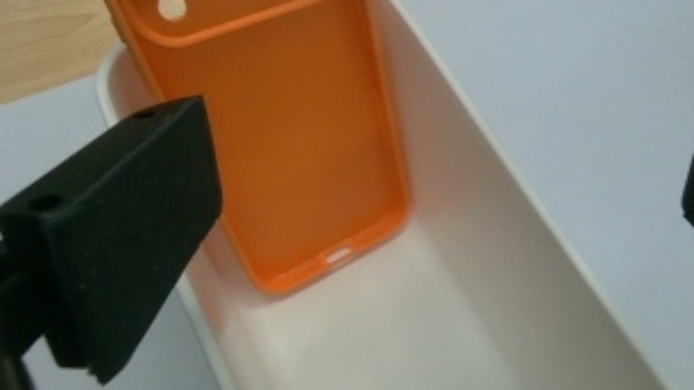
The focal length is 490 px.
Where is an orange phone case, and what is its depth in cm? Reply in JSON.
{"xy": [255, 39], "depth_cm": 15.9}
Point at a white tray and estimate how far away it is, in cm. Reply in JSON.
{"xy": [456, 334], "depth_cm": 21.0}
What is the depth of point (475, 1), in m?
0.31
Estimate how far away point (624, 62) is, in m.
0.31
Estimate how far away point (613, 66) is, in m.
0.30
